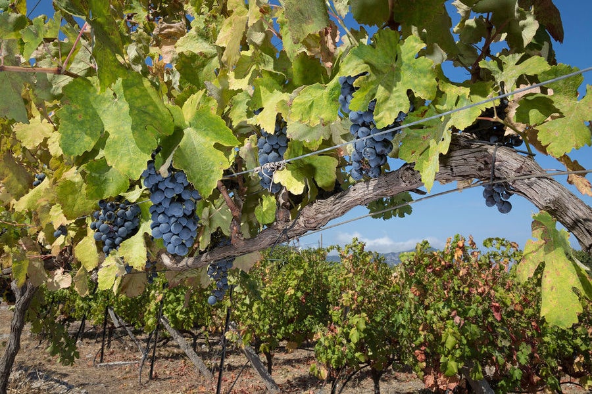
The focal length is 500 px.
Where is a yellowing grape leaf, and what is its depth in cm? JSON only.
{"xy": [121, 133], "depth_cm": 70.8}
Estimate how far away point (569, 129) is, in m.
0.579
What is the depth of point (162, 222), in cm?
87.3
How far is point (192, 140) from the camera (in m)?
0.727
